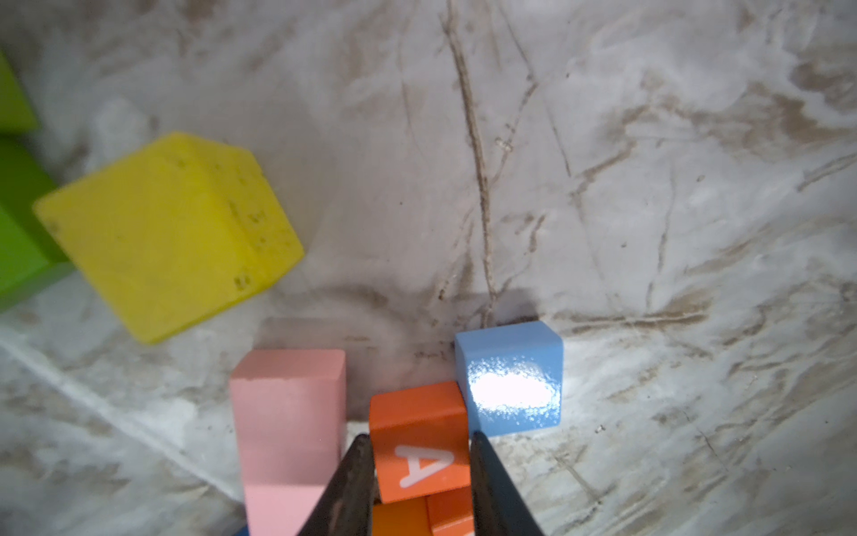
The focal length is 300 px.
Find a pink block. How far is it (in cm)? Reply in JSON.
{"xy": [287, 386], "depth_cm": 8.1}
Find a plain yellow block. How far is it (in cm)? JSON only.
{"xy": [174, 229], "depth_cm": 5.4}
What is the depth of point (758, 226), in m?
0.10
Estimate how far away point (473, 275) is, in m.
0.10
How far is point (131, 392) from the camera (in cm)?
9.3
